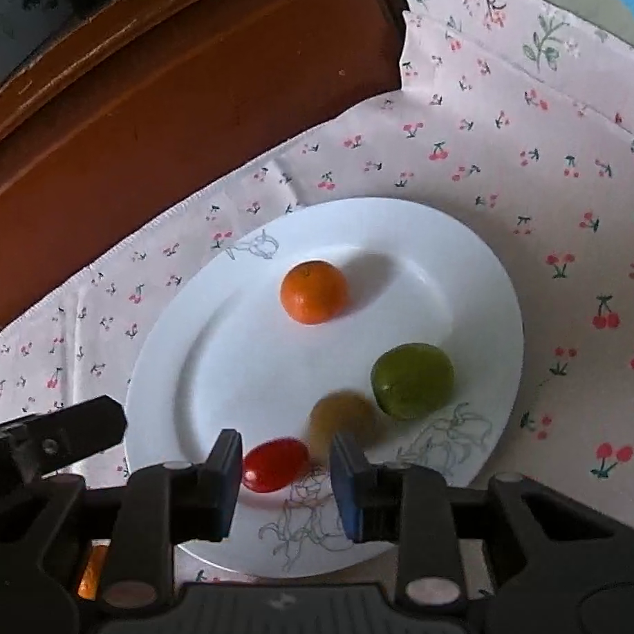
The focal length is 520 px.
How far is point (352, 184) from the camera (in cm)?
32.0
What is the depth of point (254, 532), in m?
0.20
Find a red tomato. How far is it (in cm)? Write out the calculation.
Location: (270, 467)
Edge pixels: (263, 443), (285, 486)
Size in the image = sqrt((285 - 263)**2 + (486 - 443)**2) = 48 px
Real size ~ 2.0 cm
Distance = focal length * real size / size in the image = 520 * 2.0 / 48 = 21.7 cm
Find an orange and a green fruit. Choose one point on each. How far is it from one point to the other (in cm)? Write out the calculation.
Orange: pixel (316, 289), depth ~ 24.4 cm
Green fruit: pixel (412, 376), depth ~ 18.9 cm
Gap across the image ~ 4.9 cm
Depth gap = 24.4 - 18.9 = 5.5 cm
Distance = sqrt(gap across the image**2 + depth gap**2) = sqrt(4.9**2 + 5.5**2) = 7.4 cm
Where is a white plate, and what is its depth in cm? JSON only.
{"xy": [224, 357], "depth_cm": 27.5}
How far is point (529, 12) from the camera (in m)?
0.19
